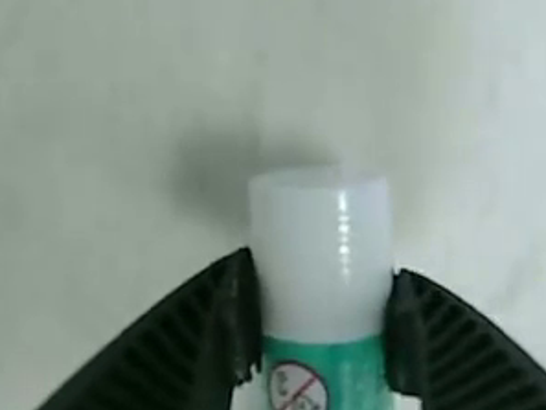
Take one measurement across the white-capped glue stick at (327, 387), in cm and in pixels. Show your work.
Physical span ≈ 1.9 cm
Edge pixels: (266, 389), (386, 387)
Span in the image = √((386 - 266)² + (389 - 387)²) = 120 px
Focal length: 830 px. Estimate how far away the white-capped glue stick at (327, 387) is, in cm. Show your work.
Depth = focal length × physical span / span in the image = 830 × 1.9 / 120 = 13.1 cm
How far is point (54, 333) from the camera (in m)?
0.145
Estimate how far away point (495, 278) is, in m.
0.146
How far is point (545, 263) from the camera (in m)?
0.145
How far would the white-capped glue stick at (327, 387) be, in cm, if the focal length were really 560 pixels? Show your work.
Depth = focal length × physical span / span in the image = 560 × 1.9 / 120 = 8.9 cm
